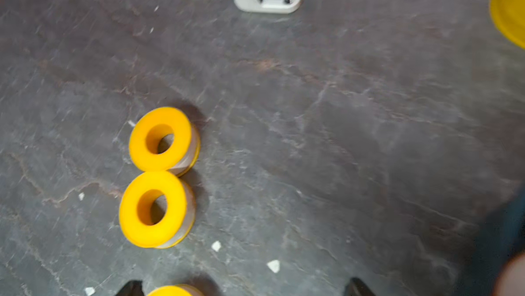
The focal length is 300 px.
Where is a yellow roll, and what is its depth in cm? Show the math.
Location: (164, 121)
Opposite edges: (160, 170), (170, 107)
Span in pixels = sqrt((170 - 160)^2 + (170 - 107)^2) = 64 px
Real span ≈ 5.3 cm
Depth = focal length * real span / span in pixels = 300 * 5.3 / 64 = 24.8 cm
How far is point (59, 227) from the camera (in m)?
0.280
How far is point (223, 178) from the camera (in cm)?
26.2
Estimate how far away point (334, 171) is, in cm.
24.3
